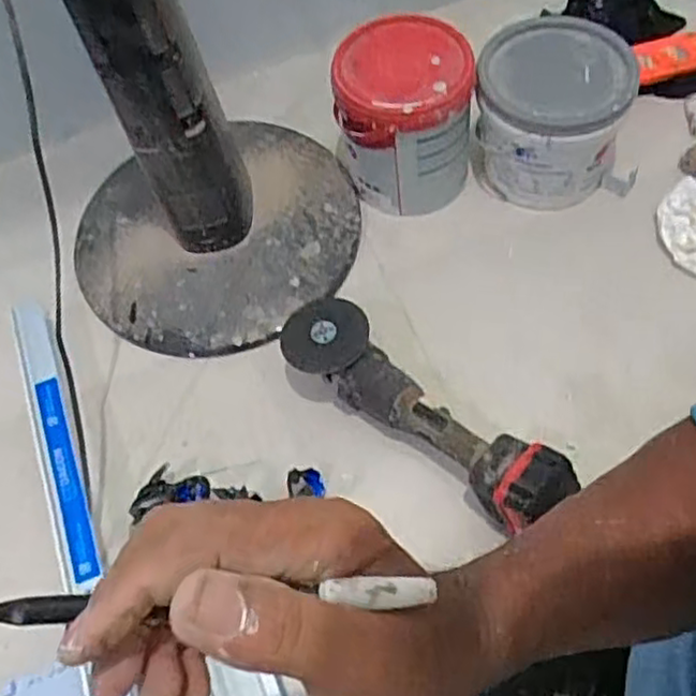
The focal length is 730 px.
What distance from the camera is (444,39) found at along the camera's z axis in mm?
884

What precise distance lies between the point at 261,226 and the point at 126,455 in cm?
33.6

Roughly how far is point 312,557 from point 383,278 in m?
0.746

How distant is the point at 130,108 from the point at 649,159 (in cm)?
67.2

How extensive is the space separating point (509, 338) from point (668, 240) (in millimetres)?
243

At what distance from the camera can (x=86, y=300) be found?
992mm

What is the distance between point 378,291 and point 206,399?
256 millimetres

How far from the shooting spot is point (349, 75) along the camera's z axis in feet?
2.929

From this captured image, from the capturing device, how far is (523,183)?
95.5 centimetres

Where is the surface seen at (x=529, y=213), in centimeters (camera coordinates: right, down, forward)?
(24.9, -18.4, 98.4)

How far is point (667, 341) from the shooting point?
913mm

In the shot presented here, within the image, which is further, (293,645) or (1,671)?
(1,671)

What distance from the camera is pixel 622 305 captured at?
0.928 metres

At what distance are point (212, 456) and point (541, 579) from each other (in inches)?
24.57

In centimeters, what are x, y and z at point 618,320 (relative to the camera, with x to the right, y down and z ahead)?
(35.4, -3.7, 92.9)

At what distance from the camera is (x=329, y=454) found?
0.875m

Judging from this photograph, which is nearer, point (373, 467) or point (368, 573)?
point (368, 573)

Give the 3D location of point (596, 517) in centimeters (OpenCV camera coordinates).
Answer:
(12.1, 8.2, 34.8)

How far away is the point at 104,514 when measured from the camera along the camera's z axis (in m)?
0.849

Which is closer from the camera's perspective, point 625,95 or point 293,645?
point 293,645

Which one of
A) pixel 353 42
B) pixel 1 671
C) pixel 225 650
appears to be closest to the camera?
pixel 225 650

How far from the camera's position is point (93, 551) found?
79.3 cm

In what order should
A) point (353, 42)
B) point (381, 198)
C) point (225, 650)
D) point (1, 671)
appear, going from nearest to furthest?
point (225, 650) < point (1, 671) < point (353, 42) < point (381, 198)
